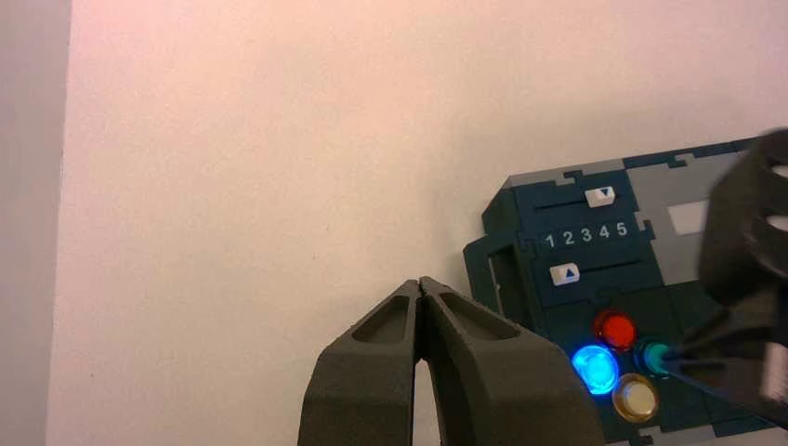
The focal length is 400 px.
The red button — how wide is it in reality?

2.7 centimetres.

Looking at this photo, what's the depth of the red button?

29.5 centimetres.

